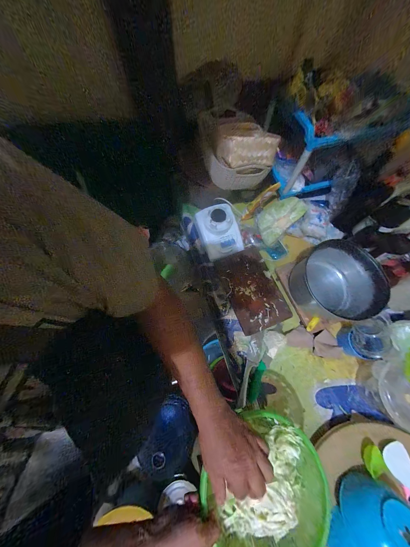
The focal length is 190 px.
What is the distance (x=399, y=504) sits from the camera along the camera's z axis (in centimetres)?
42.4

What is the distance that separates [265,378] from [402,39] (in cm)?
97.3

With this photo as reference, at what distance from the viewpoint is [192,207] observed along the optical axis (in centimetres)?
75.3

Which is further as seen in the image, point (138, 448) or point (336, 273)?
point (336, 273)

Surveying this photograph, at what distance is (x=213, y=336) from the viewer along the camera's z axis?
2.118 ft

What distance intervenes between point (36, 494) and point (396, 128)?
1.015 m

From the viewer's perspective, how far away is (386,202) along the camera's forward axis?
2.103ft

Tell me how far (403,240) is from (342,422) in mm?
563

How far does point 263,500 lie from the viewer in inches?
13.14

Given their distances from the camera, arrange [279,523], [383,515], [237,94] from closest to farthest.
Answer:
[279,523]
[383,515]
[237,94]

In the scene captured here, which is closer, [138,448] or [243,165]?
[138,448]

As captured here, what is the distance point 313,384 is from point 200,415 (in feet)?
1.512

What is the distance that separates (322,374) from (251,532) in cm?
41.1

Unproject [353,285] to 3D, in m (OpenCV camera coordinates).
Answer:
(0.460, 0.038, 0.576)

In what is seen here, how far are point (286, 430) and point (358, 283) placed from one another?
45.9 centimetres

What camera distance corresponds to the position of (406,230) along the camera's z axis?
53.3 cm

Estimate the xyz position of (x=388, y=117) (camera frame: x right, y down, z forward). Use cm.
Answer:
(53.0, -44.9, 53.7)

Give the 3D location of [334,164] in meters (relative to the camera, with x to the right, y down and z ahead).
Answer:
(0.472, -0.395, 0.675)

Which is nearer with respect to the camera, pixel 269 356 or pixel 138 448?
pixel 138 448

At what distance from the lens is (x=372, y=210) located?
2.215ft

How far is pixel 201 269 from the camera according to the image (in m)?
0.717

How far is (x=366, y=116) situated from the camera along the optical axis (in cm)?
54.5

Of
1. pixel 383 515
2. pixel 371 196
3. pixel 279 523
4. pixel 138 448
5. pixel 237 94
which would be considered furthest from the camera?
pixel 371 196
